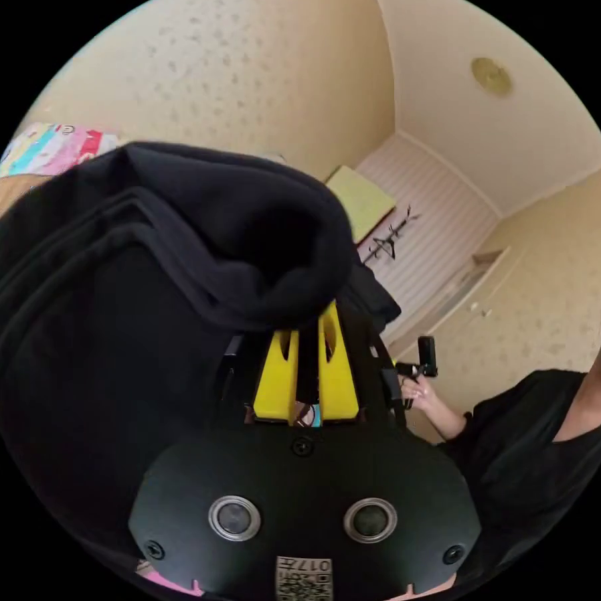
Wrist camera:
Q: how far away is pixel (399, 272) from the camera in this shot
A rough figure will do. Write numbers in words.
A: Two hundred eighty-eight centimetres
Q: How far from the camera would you say pixel (419, 245) is? A rough figure will do. Write numbers in words.
A: Two hundred sixty-nine centimetres
Q: Depth reading at pixel (461, 218)? A rough figure will do. Write numbers in words.
A: Two hundred thirty-two centimetres
Q: how far is pixel (471, 237) from pixel (419, 245) in real life
A rough figure will do. Write numbers in words.
A: One hundred two centimetres
